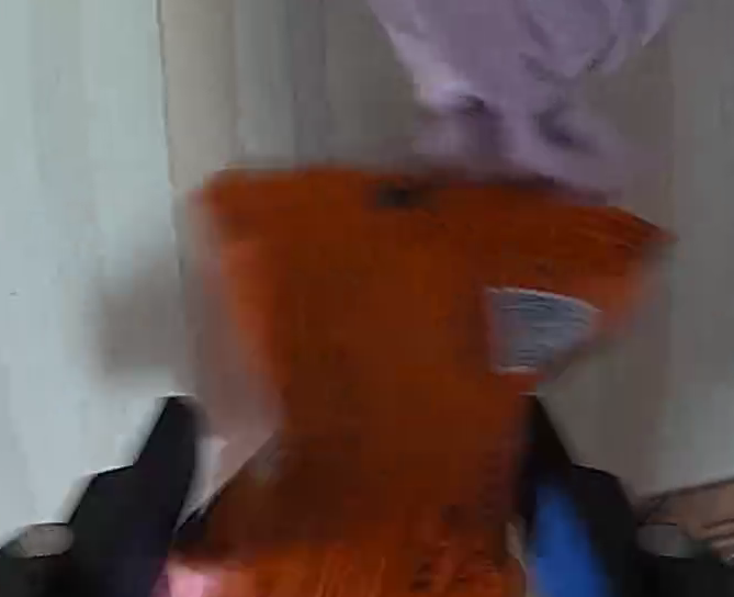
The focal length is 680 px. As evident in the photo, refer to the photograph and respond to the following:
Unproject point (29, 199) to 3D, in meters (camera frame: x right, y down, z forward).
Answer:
(-0.061, -0.017, 0.112)

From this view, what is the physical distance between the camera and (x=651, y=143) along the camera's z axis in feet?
0.36

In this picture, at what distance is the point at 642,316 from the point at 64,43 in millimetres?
116

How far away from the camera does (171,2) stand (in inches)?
4.06

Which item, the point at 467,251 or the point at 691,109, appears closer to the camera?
the point at 467,251

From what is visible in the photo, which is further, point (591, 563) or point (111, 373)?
point (111, 373)

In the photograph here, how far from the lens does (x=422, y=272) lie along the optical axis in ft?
0.29

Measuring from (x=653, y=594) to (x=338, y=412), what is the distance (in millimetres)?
46

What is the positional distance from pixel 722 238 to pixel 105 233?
11.4 centimetres

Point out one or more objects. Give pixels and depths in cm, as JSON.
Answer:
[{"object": "orange packet", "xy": [399, 398], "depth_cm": 8.8}]

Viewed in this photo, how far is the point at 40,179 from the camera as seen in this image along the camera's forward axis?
11.1cm

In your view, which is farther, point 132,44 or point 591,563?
point 132,44

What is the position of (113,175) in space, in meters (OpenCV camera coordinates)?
(-0.044, -0.021, 0.111)

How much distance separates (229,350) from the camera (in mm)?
123

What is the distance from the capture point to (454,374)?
88 millimetres

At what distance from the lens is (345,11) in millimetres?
105

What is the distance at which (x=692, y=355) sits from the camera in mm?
123

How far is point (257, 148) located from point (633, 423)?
8.8 centimetres
